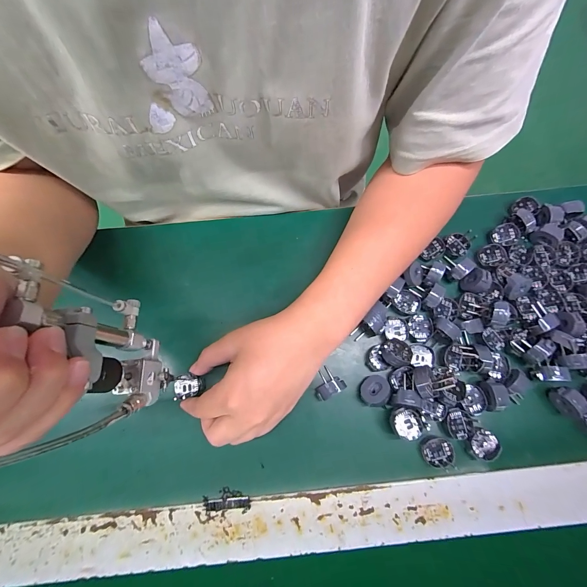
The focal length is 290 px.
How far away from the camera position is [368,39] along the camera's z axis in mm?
180

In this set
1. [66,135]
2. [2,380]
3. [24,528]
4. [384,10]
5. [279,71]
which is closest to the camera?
[2,380]

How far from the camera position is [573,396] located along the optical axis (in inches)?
10.75

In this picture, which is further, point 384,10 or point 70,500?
point 70,500

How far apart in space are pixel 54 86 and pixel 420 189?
29.2cm

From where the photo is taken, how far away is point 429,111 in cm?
22.8

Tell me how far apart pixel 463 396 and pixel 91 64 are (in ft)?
1.258

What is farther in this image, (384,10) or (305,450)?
(305,450)

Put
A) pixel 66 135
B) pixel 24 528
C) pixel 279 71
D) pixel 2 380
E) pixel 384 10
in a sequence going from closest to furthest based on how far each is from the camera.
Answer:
1. pixel 2 380
2. pixel 384 10
3. pixel 279 71
4. pixel 66 135
5. pixel 24 528

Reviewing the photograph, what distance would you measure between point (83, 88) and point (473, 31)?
0.826 ft

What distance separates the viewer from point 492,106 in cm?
22.7

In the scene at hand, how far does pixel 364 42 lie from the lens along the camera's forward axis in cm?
18.0

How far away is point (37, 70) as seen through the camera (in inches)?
7.21

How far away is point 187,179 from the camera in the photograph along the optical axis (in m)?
0.281

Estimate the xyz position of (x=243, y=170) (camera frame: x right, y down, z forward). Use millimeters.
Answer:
(-49, -120, 282)

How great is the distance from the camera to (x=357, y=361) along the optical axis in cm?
30.7

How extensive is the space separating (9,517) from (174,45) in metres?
0.424

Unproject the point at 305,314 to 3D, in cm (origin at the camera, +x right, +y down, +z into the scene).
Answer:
(1.0, 1.8, 24.8)

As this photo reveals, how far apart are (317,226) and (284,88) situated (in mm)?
157

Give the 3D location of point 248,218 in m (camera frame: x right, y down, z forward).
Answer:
(-0.056, -0.094, 0.363)

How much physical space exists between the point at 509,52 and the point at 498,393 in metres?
0.272

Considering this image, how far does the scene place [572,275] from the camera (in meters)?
0.316
